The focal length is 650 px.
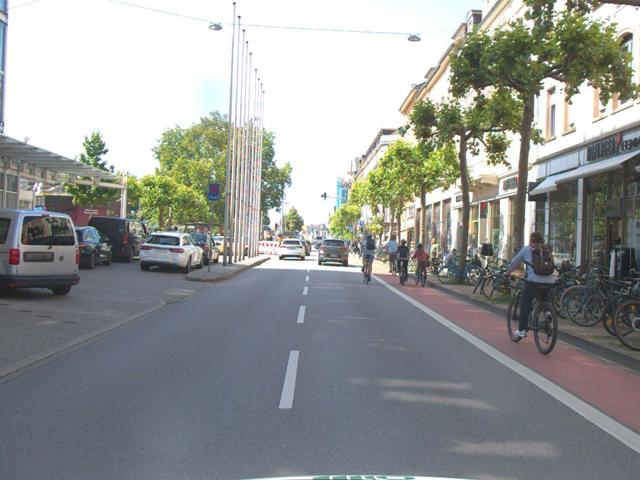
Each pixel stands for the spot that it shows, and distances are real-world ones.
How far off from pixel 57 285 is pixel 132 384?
306 inches

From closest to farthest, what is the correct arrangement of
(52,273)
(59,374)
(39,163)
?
(59,374) → (52,273) → (39,163)

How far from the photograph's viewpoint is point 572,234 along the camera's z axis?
89.7ft

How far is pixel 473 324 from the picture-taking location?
12.8 meters

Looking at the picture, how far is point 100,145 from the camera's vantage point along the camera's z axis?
40.4m

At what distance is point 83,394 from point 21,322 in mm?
5042

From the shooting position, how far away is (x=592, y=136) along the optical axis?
2402cm

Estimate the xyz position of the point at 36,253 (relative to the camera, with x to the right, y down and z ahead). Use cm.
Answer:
(-589, 27, 1351)

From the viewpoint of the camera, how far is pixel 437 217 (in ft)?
177

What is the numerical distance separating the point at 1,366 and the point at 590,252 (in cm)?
2345

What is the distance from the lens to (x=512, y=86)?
16.9m

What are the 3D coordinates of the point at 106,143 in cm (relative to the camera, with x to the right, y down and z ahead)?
(-1325, -570, 4033)

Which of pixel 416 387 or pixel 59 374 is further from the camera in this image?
pixel 59 374

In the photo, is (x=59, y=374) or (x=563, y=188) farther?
(x=563, y=188)

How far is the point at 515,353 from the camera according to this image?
374 inches

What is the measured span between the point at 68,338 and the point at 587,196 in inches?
806

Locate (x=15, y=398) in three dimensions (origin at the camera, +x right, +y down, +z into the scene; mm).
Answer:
(-2933, 1453, 6274)

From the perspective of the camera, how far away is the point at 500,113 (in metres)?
19.6

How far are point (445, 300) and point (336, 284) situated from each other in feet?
17.2

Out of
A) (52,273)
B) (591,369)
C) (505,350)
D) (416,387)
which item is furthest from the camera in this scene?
(52,273)

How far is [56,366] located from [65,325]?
10.3ft

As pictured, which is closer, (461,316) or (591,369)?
(591,369)

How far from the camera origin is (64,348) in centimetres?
899
